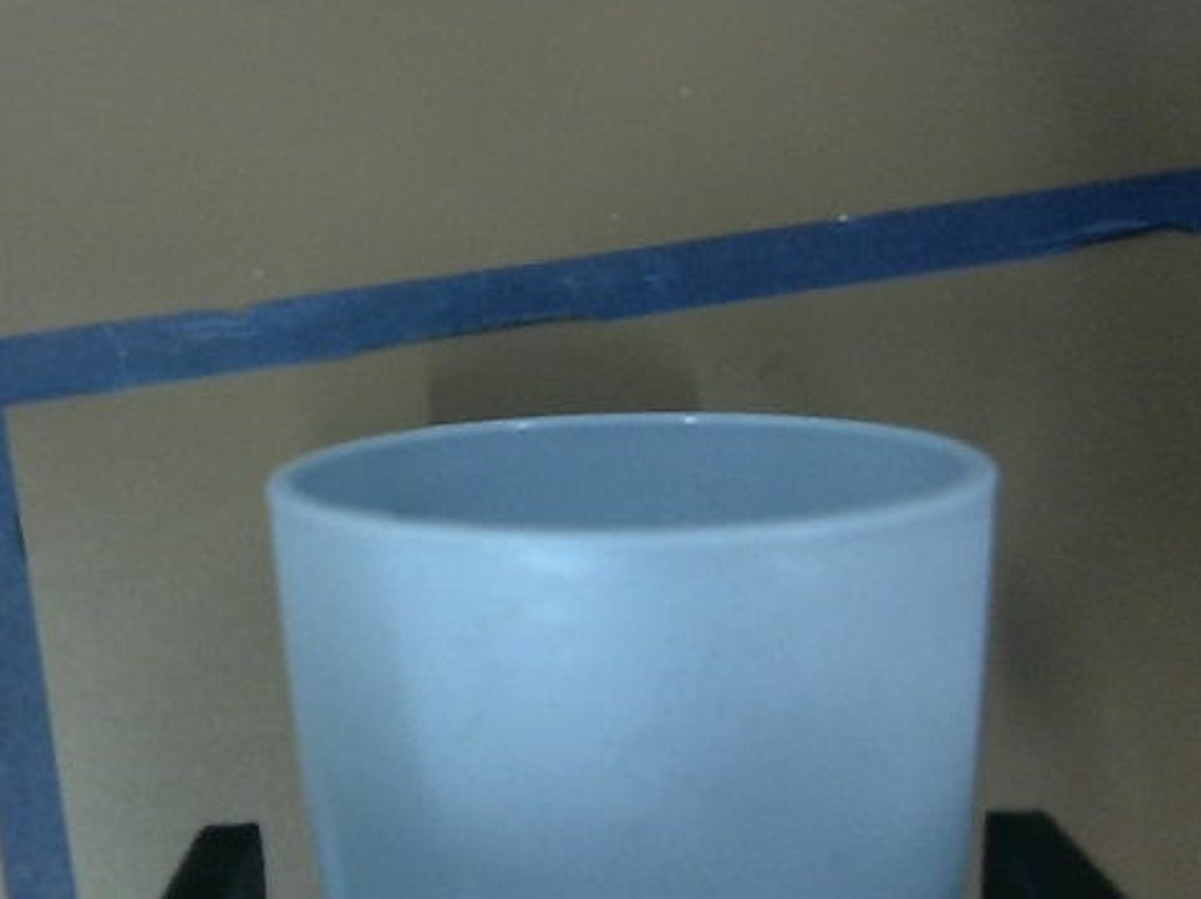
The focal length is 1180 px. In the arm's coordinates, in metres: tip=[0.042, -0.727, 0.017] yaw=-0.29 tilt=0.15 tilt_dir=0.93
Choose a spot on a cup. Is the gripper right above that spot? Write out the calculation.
Cup: at (638, 722)
Going straight down, the gripper lands at: (615, 845)
Offset right in the picture ≈ -0.003 m
Offset up in the picture ≈ 0.026 m
Picture right, in the arm's axes = (cos(yaw), sin(yaw)) = (cos(-0.29), sin(-0.29)) = (0.958, -0.286)
Picture up, in the arm's axes = (-sin(yaw), cos(yaw)) = (0.286, 0.958)
Move = offset right × picture right + offset up × picture up = -0.003 × (0.958, -0.286) + 0.026 × (0.286, 0.958) = (0.005, 0.026) m
Goal = tip + move = (0.042, -0.727) + (0.005, 0.026) = (0.047, -0.701) m
Length of the move = √(0.005² + 0.026²) = 0.026 m
Lined up (within 0.02 m)? 0.026 ≥ 0.02, so no
